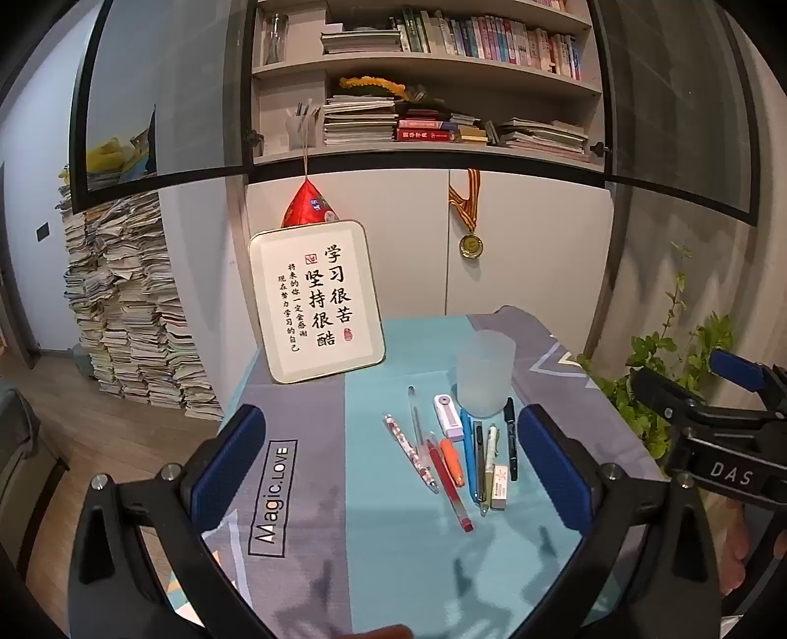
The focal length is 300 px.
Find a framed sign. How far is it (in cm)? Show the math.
Location: (318, 309)
Edges: (303, 225), (329, 374)
Span in the image = √((329 − 303)² + (374 − 225)²) = 151 px
Physical span ≈ 24.0 cm
Depth = focal length × physical span ÷ span in the image = 300 × 24.0 ÷ 151 = 47.7 cm
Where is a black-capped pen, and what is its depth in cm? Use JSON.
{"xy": [509, 404], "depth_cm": 39.0}
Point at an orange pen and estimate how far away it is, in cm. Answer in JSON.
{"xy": [452, 458], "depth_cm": 31.4}
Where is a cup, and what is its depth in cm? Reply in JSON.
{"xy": [485, 360], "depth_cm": 34.4}
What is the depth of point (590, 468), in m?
0.07
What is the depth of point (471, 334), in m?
0.57
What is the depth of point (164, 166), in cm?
35.3
